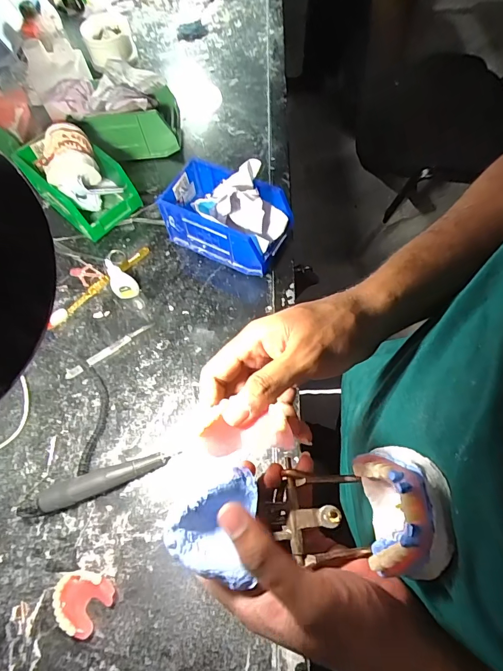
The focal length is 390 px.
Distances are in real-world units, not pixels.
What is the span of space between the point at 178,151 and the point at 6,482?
57.8 cm

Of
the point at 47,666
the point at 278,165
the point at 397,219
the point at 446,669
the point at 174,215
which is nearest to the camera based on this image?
the point at 446,669

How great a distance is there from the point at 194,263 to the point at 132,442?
27.7cm

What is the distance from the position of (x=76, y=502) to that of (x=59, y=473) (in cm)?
5.2

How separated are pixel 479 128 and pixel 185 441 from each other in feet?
4.422

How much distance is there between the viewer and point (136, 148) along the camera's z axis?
0.685m

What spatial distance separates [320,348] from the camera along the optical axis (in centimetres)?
24.7

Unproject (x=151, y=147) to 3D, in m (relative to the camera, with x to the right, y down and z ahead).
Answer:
(-0.174, -0.328, 0.685)

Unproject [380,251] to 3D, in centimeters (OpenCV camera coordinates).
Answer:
(51.0, -33.2, 156.0)

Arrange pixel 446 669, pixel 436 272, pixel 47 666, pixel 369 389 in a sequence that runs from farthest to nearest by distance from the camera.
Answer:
pixel 47 666 > pixel 369 389 > pixel 436 272 > pixel 446 669

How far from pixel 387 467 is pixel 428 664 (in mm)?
97

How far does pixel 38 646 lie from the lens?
41.7 centimetres

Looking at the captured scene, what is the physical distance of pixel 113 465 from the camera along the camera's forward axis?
0.486 m

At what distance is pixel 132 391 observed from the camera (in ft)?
1.727

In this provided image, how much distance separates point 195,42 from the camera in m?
0.828

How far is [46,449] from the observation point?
1.645 ft

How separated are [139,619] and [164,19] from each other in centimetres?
111.4

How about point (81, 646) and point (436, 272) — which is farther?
point (81, 646)

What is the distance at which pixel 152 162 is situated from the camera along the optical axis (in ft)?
2.322

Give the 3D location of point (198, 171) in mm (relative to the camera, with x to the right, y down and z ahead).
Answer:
(-78, -243, 584)

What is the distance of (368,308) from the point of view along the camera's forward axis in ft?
0.884

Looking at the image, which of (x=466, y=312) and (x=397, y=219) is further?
(x=397, y=219)

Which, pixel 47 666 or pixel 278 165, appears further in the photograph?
pixel 278 165
